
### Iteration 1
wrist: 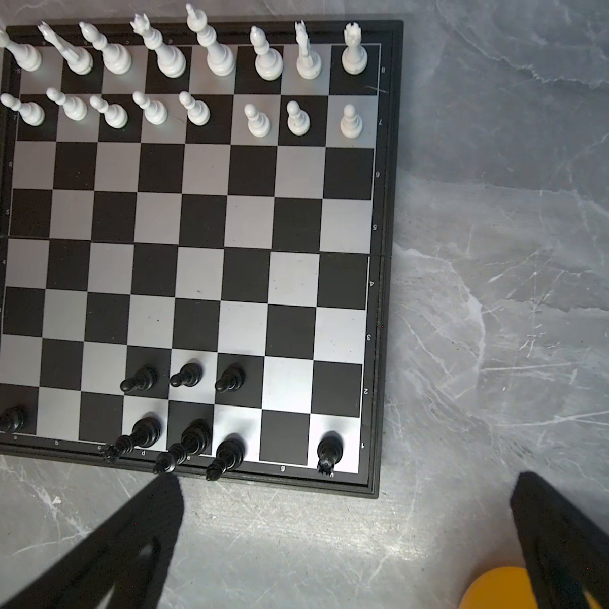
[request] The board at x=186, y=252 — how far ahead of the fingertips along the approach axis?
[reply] 18.1 cm
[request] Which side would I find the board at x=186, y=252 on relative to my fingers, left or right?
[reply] left

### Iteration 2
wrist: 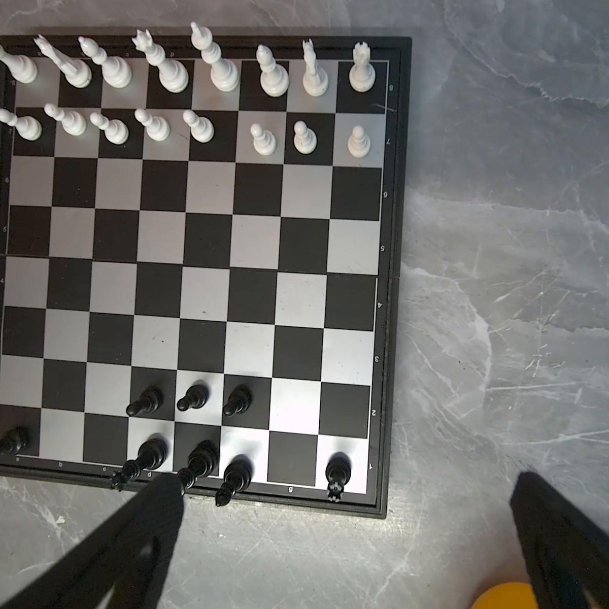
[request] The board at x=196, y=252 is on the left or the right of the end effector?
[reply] left
